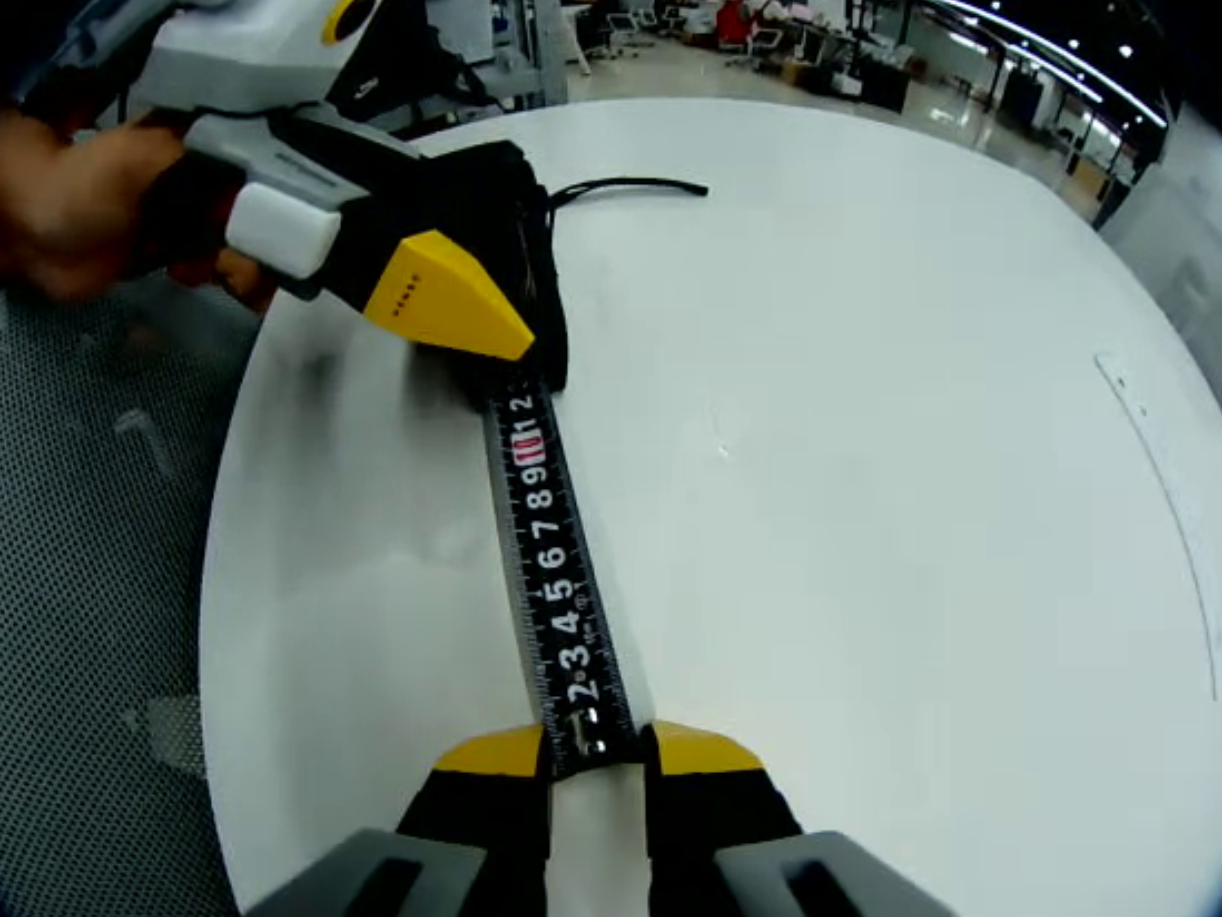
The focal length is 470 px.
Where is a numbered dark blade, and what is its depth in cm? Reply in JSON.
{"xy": [566, 648], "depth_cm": 12.0}
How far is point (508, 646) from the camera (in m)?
0.139
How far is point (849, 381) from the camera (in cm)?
18.2
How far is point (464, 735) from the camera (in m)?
0.126
